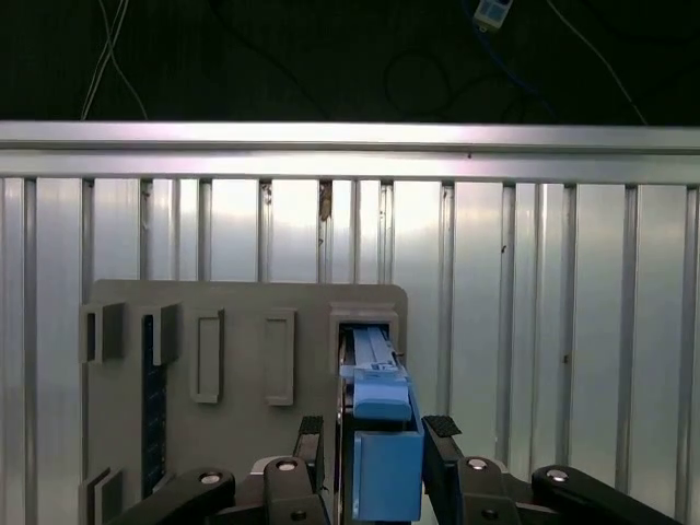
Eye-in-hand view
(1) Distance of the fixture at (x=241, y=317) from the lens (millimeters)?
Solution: 277 mm.
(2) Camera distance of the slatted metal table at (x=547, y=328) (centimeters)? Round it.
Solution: 28 cm.
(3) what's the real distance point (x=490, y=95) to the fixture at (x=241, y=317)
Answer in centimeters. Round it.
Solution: 104 cm.
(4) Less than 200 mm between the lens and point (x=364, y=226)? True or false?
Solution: False.
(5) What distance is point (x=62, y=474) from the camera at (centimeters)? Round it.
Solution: 29 cm.
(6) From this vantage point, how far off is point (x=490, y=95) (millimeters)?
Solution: 1094 mm.
